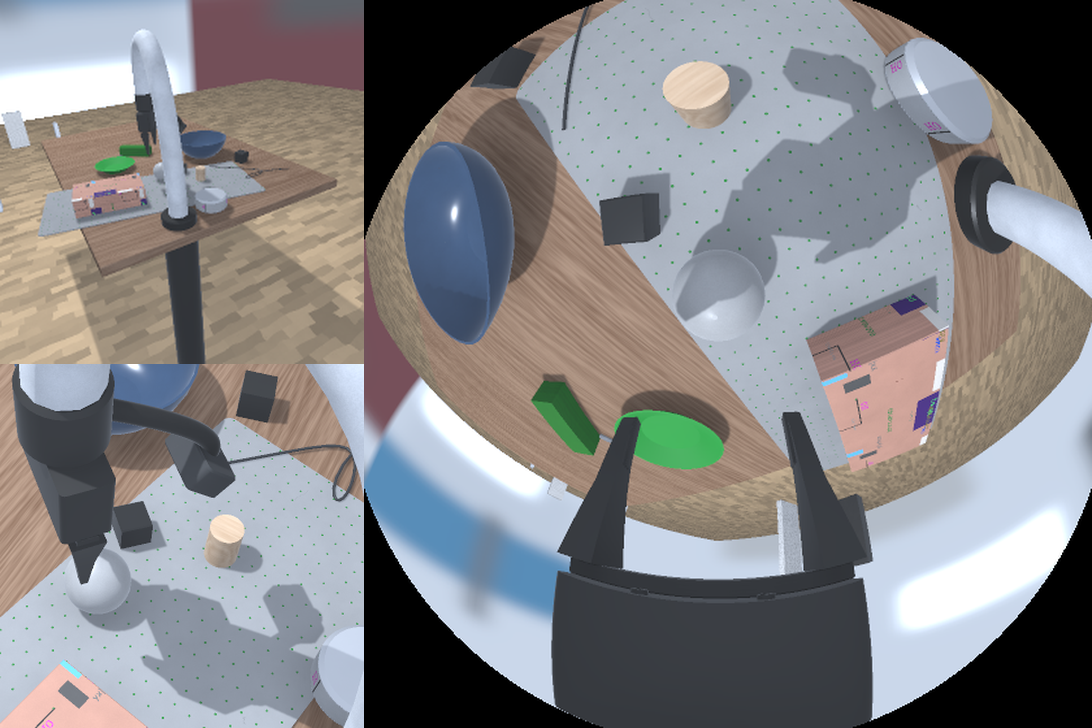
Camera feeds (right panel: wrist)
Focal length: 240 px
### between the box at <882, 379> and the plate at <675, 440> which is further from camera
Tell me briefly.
The more distant is the plate.

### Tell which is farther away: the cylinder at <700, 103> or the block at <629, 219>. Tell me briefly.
It's the block.

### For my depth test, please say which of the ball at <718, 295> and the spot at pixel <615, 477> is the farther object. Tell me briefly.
The farther one is the ball at <718, 295>.

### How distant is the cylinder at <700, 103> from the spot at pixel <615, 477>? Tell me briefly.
About 0.164 m, straight-line.

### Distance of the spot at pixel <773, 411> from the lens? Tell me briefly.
It's roughly 0.258 m from the lens.

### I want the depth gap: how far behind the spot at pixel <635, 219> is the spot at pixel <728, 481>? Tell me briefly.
The spot at pixel <728, 481> is 0.292 m farther back.

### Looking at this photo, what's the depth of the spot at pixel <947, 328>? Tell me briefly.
I'd estimate 0.119 m.

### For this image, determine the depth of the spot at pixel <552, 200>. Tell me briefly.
0.118 m, roughly.

